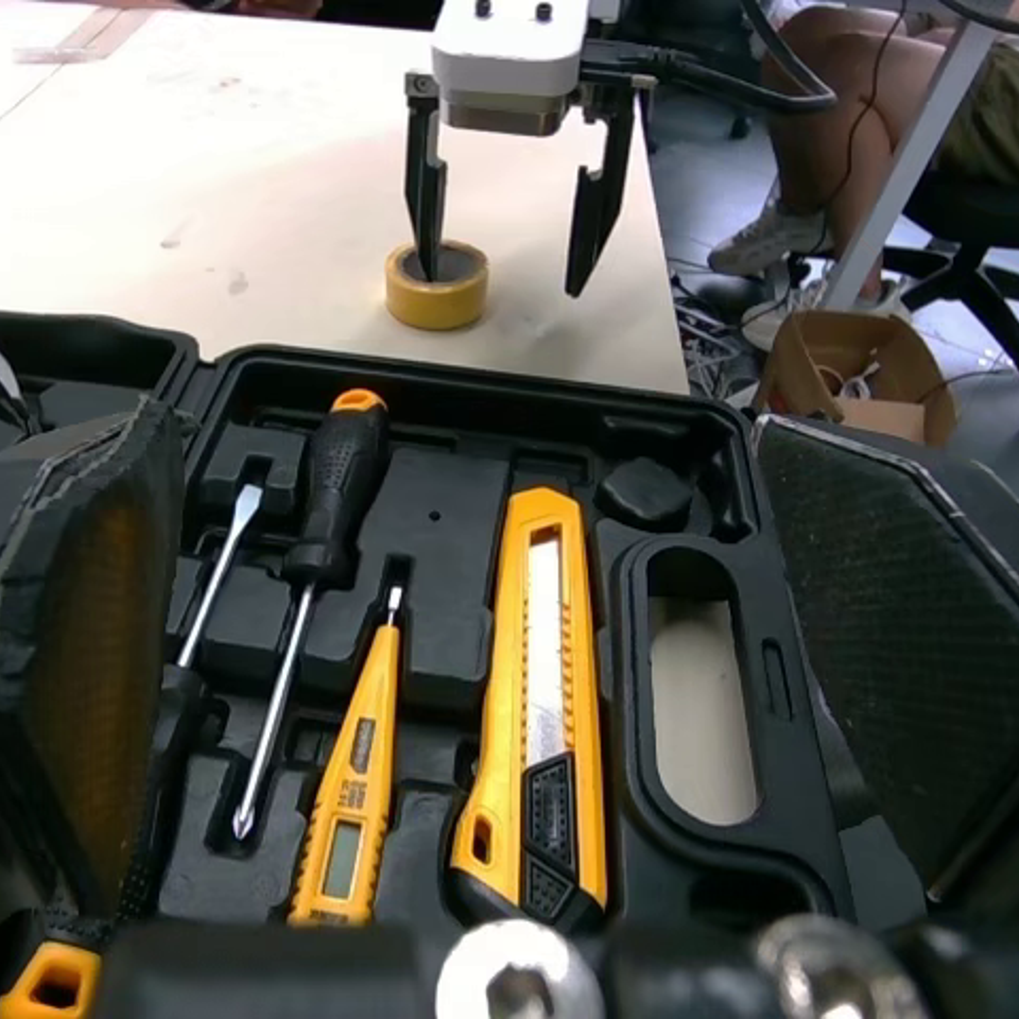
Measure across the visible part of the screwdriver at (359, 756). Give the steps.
True size ≈ 1.5 cm
Edge pixels: (331, 751), (391, 763)
Size in the image = √((391 - 331)² + (763 - 751)²) = 61 px
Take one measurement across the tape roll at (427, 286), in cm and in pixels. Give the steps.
True size ≈ 4.5 cm
Edge pixels: (387, 286), (487, 286)
Size in the image = 487 - 387 = 100 px
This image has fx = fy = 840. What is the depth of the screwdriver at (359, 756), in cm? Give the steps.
Distance = focal length · true size / size in the image = 840 · 1.5 / 61 = 20.7 cm
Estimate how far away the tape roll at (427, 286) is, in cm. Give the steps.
Distance = focal length · true size / size in the image = 840 · 4.5 / 100 = 37.8 cm
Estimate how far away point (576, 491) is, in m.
0.286
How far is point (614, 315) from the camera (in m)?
0.394
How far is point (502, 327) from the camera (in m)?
0.384
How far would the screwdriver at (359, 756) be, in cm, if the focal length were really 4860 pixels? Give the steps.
Distance = focal length · true size / size in the image = 4860 · 1.5 / 61 = 119.5 cm
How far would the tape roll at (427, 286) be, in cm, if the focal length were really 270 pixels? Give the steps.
Distance = focal length · true size / size in the image = 270 · 4.5 / 100 = 12.2 cm
